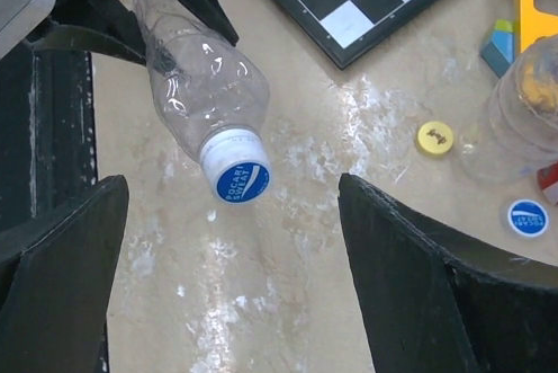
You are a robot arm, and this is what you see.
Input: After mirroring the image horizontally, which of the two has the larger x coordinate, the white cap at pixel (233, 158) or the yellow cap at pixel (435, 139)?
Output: the white cap
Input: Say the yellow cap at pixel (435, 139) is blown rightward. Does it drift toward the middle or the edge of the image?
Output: the edge
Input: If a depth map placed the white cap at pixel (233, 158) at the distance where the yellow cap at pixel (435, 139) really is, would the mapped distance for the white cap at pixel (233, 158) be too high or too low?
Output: too high
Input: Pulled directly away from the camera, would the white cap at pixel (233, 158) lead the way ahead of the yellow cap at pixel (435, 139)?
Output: no
